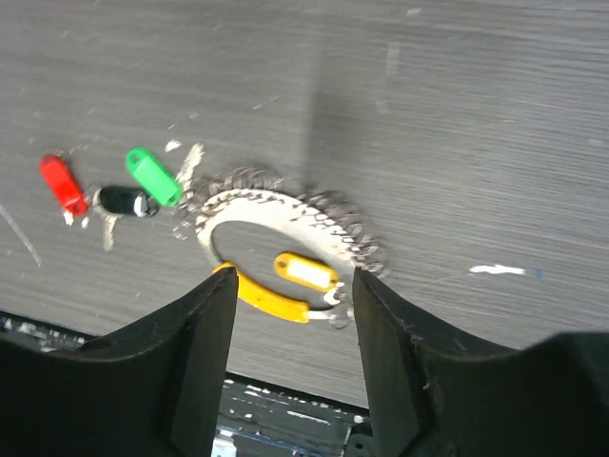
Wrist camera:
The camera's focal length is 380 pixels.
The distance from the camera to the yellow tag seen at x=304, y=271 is 10.6 inches.
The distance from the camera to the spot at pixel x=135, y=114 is 10.0 inches.
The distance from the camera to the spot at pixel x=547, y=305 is 9.8 inches.
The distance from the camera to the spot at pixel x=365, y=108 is 8.9 inches.
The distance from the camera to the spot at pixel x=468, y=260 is 9.8 inches.
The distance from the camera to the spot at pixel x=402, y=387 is 3.0 inches.
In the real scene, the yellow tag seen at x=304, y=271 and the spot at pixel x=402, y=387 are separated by 7.7 inches, point to point.
